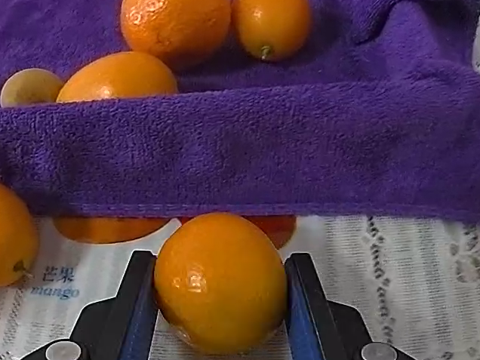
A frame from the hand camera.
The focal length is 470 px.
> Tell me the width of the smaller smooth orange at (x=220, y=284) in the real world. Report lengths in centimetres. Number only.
3.1
